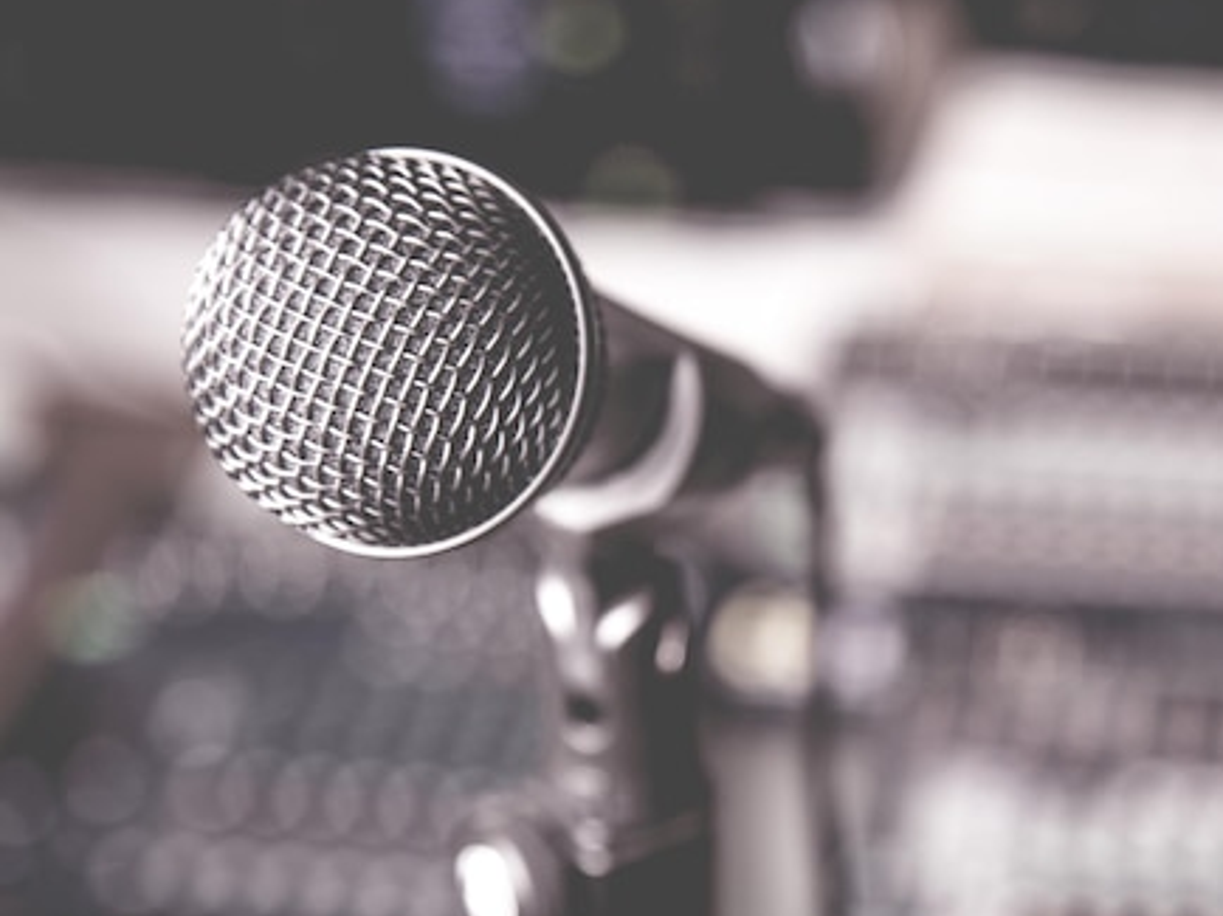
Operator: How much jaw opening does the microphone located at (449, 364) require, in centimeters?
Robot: 5.1 cm
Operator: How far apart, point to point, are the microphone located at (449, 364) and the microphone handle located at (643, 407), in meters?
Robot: 0.039 m
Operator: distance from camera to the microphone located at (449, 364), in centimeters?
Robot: 36.0 cm
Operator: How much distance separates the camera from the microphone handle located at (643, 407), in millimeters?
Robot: 391 mm
